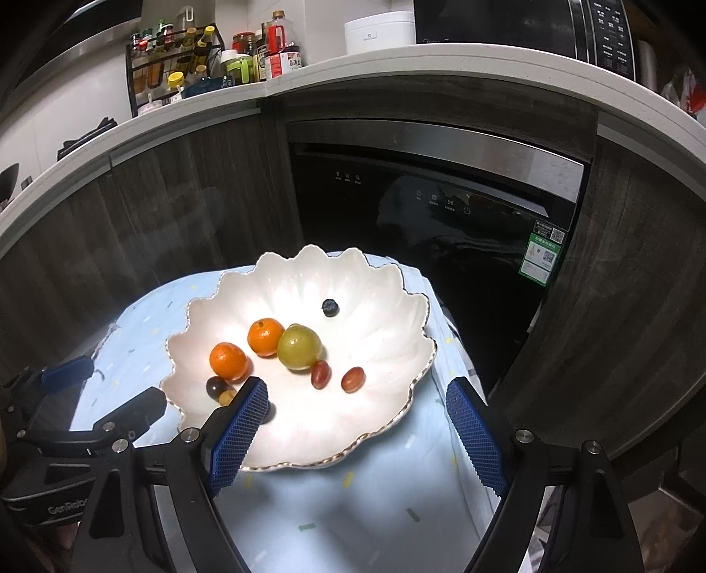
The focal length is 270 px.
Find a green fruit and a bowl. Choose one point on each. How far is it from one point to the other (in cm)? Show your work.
Green fruit: pixel (300, 347), depth ~ 26.2 cm
Bowl: pixel (376, 331), depth ~ 30.7 cm
Gap in the image plane ~ 7.9 cm
Depth gap = 30.7 - 26.2 = 4.5 cm
Distance = sqrt(gap in the image plane**2 + depth gap**2) = sqrt(7.9**2 + 4.5**2) = 9.1 cm
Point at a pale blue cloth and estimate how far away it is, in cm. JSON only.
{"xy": [405, 504], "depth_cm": 17.8}
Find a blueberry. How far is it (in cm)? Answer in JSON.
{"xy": [329, 307], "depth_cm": 33.8}
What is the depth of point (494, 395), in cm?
48.2
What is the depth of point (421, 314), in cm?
25.8
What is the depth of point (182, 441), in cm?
6.5
